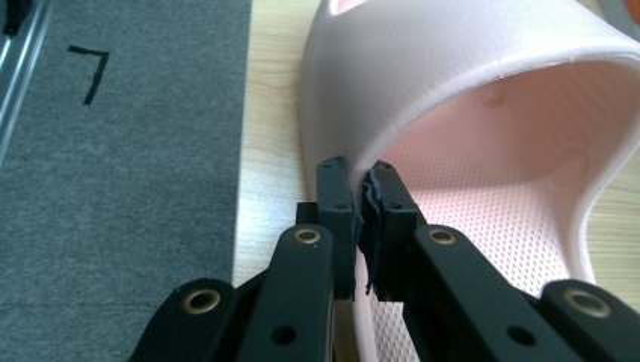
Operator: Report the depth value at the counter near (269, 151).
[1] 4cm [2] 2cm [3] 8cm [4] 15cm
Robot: [4] 15cm
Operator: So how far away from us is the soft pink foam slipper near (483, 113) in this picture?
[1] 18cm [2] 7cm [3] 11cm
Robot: [1] 18cm
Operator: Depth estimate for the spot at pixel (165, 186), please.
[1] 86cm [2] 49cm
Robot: [1] 86cm
